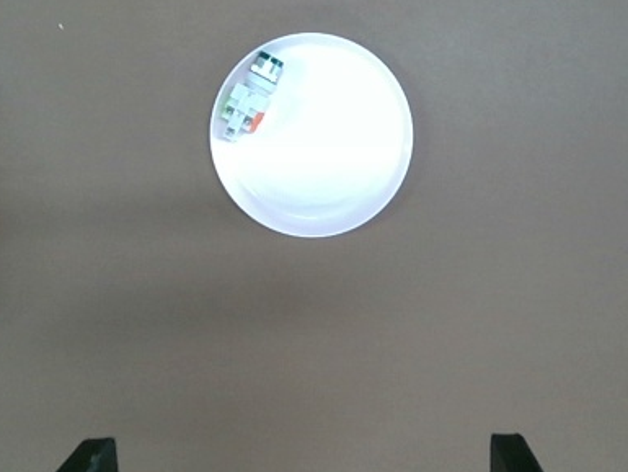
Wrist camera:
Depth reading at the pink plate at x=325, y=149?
~23.1 inches
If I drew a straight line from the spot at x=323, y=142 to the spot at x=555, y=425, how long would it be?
~14.4 inches
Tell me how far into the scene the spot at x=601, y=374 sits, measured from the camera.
~24.2 inches
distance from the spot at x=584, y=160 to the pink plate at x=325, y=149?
~9.6 inches
